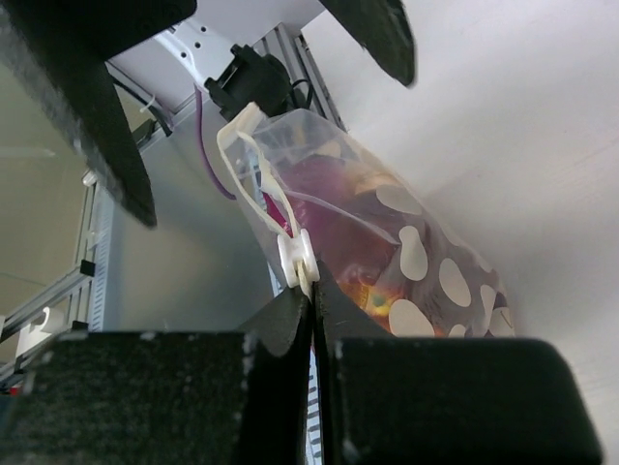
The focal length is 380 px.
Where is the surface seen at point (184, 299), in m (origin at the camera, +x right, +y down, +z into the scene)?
(-0.185, 0.093, 0.537)

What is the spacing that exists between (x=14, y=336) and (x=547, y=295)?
0.82 metres

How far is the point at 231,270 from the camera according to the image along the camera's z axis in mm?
511

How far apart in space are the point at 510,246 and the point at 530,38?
0.24 metres

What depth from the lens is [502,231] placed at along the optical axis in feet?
1.11

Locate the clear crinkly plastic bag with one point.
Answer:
[372, 221]

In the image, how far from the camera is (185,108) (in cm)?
77.1

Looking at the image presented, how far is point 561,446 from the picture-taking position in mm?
35

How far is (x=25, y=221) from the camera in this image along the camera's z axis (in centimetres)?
78.2

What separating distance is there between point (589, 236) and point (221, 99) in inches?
15.21

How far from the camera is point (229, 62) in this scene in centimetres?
43.2

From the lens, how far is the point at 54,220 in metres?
0.83

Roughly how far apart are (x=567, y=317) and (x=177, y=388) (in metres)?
0.33

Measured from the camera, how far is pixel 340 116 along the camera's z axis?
20.44 inches

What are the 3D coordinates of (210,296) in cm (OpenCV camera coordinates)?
(-14.0, 8.4, 51.2)

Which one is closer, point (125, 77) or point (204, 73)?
point (204, 73)

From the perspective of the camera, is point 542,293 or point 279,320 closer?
point 279,320

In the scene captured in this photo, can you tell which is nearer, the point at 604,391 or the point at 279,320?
the point at 279,320
